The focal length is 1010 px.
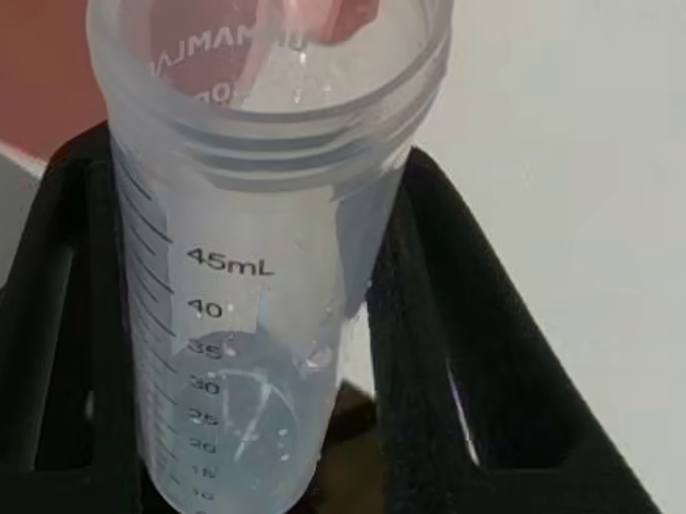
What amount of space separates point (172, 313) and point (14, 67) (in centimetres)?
20.4

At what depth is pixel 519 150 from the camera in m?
0.31

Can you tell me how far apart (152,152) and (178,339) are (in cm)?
3.0

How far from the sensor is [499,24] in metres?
0.28

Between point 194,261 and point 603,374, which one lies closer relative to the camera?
point 194,261

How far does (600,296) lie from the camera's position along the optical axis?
12.79 inches

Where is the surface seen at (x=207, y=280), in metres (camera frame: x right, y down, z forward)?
(-0.015, 0.002, 0.109)

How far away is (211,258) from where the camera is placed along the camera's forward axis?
106mm

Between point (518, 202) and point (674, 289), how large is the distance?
50 mm

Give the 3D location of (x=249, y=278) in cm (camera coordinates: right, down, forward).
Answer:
(-1.0, 0.2, 10.8)

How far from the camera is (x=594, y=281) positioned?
32.3 centimetres

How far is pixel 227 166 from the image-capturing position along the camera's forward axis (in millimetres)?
94

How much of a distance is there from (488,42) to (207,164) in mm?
207

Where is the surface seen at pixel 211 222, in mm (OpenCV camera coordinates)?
(-13, -3, 101)

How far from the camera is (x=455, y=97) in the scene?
30.5 centimetres

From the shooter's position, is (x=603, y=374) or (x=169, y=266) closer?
(x=169, y=266)

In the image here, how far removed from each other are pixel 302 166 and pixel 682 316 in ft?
0.80

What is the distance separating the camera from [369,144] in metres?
0.10

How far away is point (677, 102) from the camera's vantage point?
0.906 ft

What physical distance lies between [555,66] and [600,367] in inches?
4.19
